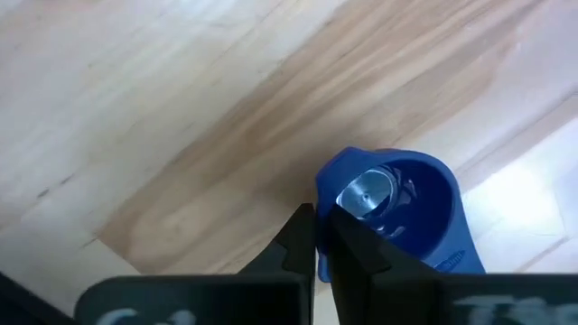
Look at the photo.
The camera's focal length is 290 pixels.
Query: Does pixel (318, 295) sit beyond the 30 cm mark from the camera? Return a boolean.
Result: False
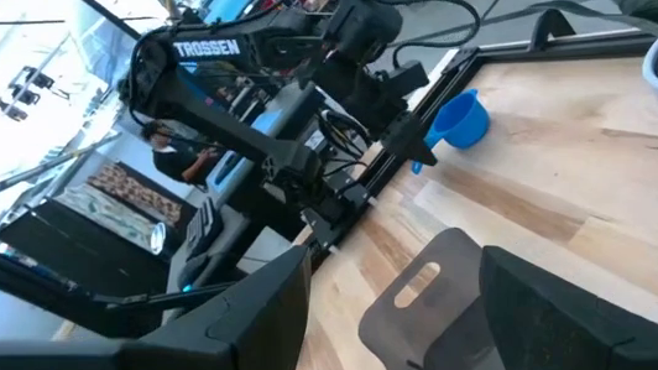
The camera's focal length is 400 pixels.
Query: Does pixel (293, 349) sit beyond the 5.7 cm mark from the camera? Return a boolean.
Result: True
